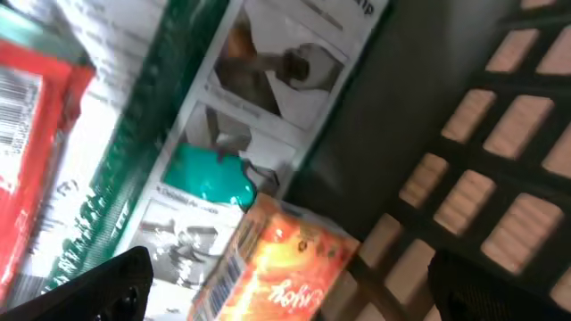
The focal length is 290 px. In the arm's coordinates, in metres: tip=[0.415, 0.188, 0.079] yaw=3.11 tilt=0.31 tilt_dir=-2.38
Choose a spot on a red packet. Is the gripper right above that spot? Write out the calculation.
Red packet: at (36, 152)
Where the gripper would land: (272, 229)
Offset right in the picture ≈ -0.085 m
Offset up in the picture ≈ 0.031 m
Picture right, in the arm's axes = (cos(yaw), sin(yaw)) = (cos(3.11), sin(3.11)) = (-1.000, 0.032)
Picture up, in the arm's axes = (-sin(yaw), cos(yaw)) = (-0.032, -1.000)
Move = offset right × picture right + offset up × picture up = -0.085 × (-1.000, 0.032) + 0.031 × (-0.032, -1.000) = (0.084, -0.034) m
Goal = tip + move = (0.415, 0.188) + (0.084, -0.034) = (0.499, 0.154) m
Length of the move = √(0.084² + (-0.034)²) = 0.091 m
Lined up (within 0.02 m)? 0.091 ≥ 0.02, so no
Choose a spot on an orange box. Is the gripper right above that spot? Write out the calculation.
Orange box: at (285, 266)
Where the gripper would land: (272, 229)
Offset right in the picture ≈ 0.006 m
Offset up in the picture ≈ -0.019 m
Picture right, in the arm's axes = (cos(yaw), sin(yaw)) = (cos(3.11), sin(3.11)) = (-1.000, 0.032)
Picture up, in the arm's axes = (-sin(yaw), cos(yaw)) = (-0.032, -1.000)
Move = offset right × picture right + offset up × picture up = 0.006 × (-1.000, 0.032) + (-0.019) × (-0.032, -1.000) = (-0.005, 0.019) m
Goal = tip + move = (0.415, 0.188) + (-0.005, 0.019) = (0.410, 0.207) m
Length of the move = √((-0.005)² + 0.019²) = 0.01965 m
Lined up (within 0.02 m)? 0.01965 < 0.02, so yes
